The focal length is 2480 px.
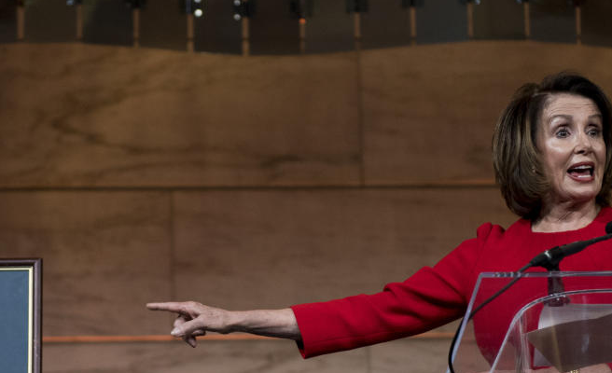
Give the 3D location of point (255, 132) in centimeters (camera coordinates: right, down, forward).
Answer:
(-22, -23, 1082)

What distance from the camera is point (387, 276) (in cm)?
1048

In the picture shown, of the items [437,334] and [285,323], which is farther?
[437,334]

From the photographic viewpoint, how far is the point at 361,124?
35.5 feet

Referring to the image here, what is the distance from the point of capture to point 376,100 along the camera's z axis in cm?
1086

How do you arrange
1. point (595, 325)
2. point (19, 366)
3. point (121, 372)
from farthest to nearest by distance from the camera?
point (121, 372) > point (19, 366) > point (595, 325)

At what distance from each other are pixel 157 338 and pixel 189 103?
1.17 metres

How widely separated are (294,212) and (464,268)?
5192 millimetres

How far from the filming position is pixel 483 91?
428 inches

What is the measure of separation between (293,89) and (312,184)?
0.47 meters

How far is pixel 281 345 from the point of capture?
10.3 metres

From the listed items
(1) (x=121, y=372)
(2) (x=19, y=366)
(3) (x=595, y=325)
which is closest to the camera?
(3) (x=595, y=325)

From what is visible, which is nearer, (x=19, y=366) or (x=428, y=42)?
(x=19, y=366)

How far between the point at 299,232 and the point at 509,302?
23.0 feet

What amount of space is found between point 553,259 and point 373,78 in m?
7.35

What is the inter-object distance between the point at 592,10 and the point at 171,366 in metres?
2.55

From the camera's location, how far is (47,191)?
416 inches

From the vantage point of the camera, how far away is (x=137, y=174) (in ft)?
35.0

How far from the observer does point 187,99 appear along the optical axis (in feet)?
35.7

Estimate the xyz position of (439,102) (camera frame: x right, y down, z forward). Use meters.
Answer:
(0.59, -0.37, 10.88)

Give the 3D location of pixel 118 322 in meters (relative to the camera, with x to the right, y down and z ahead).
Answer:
(-0.78, 0.57, 10.31)

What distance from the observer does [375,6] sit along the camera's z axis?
11128 mm
